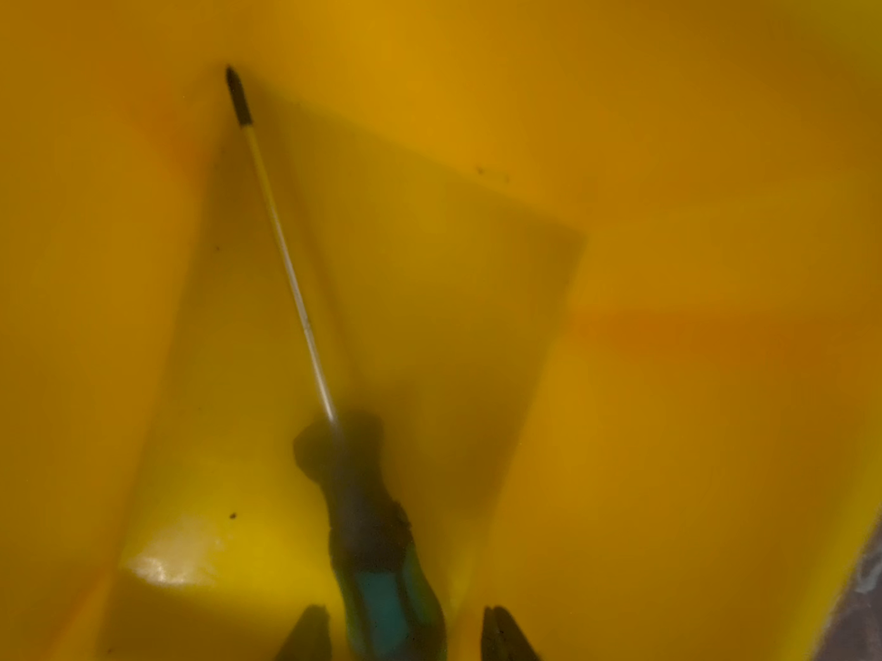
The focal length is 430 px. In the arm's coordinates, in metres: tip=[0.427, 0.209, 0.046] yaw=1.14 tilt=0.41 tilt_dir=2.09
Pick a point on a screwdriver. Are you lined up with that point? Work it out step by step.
Screwdriver: at (392, 610)
Where the gripper would land: (396, 594)
Gap right in the picture ≈ -0.001 m
Gap up in the picture ≈ -0.003 m
Picture right, in the arm's axes = (cos(yaw), sin(yaw)) = (cos(1.14), sin(1.14)) = (0.418, 0.909)
Picture up, in the arm's axes = (-sin(yaw), cos(yaw)) = (-0.909, 0.418)
Move = gap right × picture right + gap up × picture up = -0.001 × (0.418, 0.909) + (-0.003) × (-0.909, 0.418) = (0.002, -0.002) m
New position = tip + move = (0.427, 0.209) + (0.002, -0.002) = (0.429, 0.207) m
Length of the move = √(0.002² + (-0.002)²) = 0.003 m
Lined up (within 0.02 m)? 0.003 < 0.02, so yes
